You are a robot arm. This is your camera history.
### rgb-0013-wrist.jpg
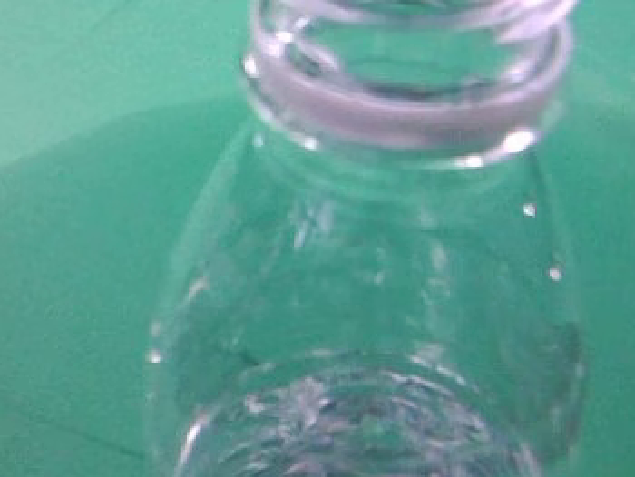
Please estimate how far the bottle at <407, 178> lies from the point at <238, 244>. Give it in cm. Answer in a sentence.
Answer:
It comes to 7.0 centimetres.
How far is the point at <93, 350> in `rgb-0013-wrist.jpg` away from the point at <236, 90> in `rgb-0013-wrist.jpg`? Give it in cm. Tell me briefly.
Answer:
About 13.9 centimetres apart.
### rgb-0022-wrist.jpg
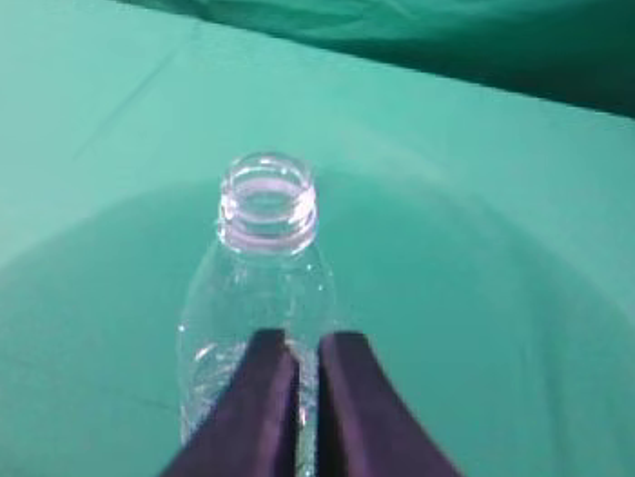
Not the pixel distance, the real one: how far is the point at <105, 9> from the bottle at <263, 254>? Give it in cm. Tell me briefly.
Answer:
Just about 49.9 centimetres.
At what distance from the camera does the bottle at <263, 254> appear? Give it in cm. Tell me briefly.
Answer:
28.4 centimetres or so.
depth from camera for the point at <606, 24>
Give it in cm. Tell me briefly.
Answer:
63.7 centimetres or so.
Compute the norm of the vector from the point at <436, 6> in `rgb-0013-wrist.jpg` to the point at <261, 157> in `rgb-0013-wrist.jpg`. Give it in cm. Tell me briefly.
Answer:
Looks like 14.4 centimetres.
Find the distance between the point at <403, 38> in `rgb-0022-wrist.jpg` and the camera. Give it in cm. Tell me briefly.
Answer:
Maybe 69.1 centimetres.
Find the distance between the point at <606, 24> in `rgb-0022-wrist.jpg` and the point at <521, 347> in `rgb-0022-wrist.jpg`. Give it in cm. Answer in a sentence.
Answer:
They're about 28.7 centimetres apart.
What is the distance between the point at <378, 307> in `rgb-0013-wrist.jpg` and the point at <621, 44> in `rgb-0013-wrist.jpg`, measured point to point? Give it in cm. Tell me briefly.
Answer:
approx 19.9 centimetres
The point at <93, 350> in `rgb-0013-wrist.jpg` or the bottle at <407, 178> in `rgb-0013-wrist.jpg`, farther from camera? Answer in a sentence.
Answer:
The bottle at <407, 178> in `rgb-0013-wrist.jpg` sits farther back.
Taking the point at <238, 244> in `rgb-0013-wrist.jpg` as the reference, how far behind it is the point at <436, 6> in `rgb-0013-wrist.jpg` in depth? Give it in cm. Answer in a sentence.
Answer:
It's 12.3 centimetres deeper.
